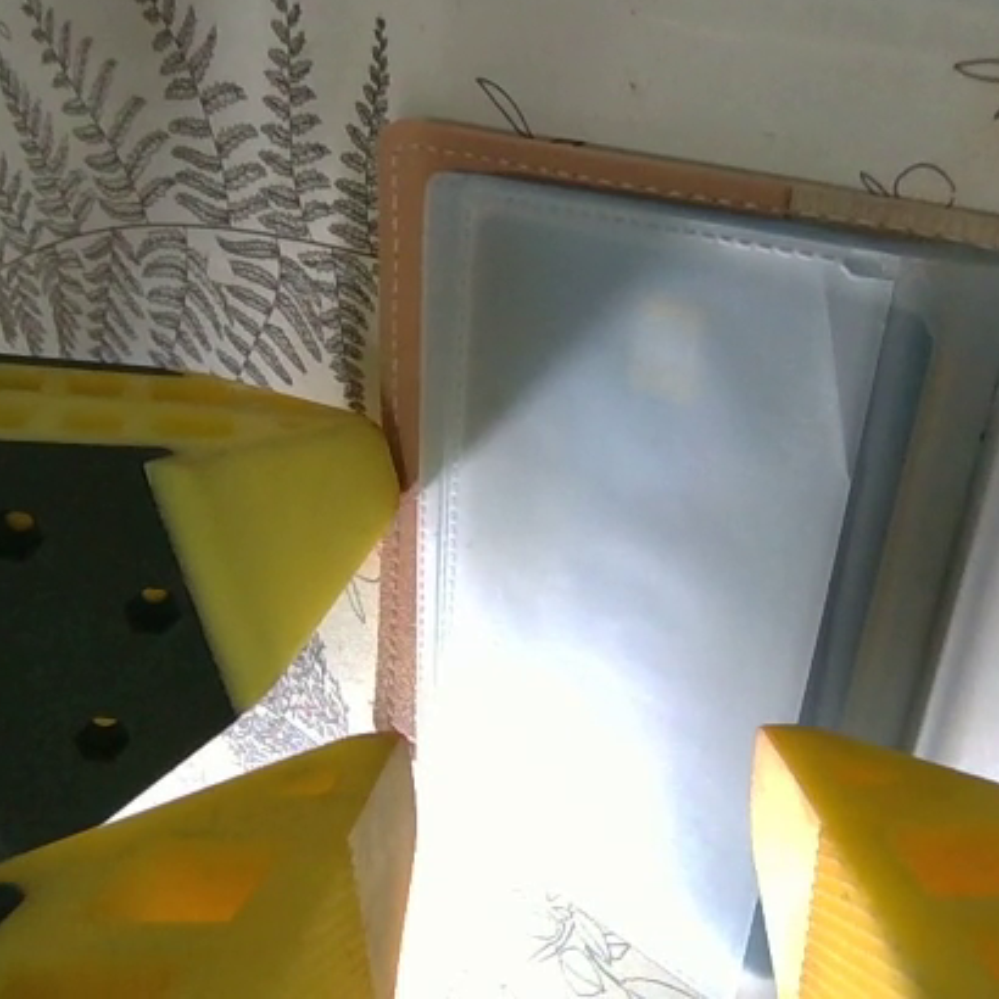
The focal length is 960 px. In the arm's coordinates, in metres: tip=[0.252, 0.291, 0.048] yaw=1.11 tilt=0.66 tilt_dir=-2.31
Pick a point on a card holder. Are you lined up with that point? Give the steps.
Card holder: pixel (615, 512)
Going straight down, the gripper lands at: (691, 682)
Error right in the image ≈ -0.011 m
Error up in the image ≈ 0.019 m
Image right, in the arm's axes = (cos(yaw), sin(yaw)) = (cos(1.11), sin(1.11)) = (0.445, 0.896)
Image up, in the arm's axes = (-sin(yaw), cos(yaw)) = (-0.896, 0.445)
Move = error right × image right + error up × image up = -0.011 × (0.445, 0.896) + 0.019 × (-0.896, 0.445) = (-0.022, -0.001) m
Goal = tip + move = (0.252, 0.291) + (-0.022, -0.001) = (0.230, 0.290) m
Length of the move = √((-0.022)² + (-0.001)²) = 0.022 m
Lined up (within 0.02 m)? 0.022 ≥ 0.02, so no
